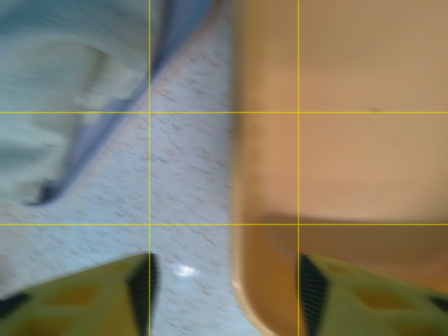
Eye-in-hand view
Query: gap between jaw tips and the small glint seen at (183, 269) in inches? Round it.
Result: 5 inches
